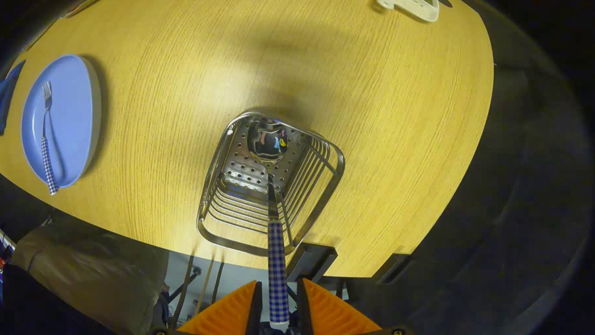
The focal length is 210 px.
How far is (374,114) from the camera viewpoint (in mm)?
235

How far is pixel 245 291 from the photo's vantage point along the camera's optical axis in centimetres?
11.0

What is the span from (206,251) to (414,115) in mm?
350

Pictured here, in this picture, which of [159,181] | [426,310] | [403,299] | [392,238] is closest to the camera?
[159,181]

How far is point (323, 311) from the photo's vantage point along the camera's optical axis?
3.40 inches

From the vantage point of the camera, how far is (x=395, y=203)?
0.282m

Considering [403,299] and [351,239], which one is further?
[403,299]

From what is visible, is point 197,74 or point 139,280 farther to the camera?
point 139,280

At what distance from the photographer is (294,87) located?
0.212 m

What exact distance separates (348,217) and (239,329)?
229 millimetres

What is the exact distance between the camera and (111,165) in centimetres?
19.6

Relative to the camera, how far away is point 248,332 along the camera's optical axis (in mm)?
65

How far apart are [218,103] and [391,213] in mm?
280

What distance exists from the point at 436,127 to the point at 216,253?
14.57 inches

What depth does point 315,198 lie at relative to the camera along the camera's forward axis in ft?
0.837

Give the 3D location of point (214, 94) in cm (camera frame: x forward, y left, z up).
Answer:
(20.1, 8.2, 9.0)

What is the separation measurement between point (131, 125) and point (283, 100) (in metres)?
0.175

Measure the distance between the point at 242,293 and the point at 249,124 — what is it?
160 mm

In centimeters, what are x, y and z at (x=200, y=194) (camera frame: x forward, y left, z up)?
(23.6, 11.5, -3.4)

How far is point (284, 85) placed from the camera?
0.210 m

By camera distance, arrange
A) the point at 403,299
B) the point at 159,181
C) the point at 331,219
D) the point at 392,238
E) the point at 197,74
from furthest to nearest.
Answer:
the point at 403,299 > the point at 392,238 > the point at 331,219 > the point at 159,181 > the point at 197,74

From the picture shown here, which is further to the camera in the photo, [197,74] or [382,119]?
[382,119]

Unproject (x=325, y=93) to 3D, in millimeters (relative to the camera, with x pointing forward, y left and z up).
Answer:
(219, -31, 92)
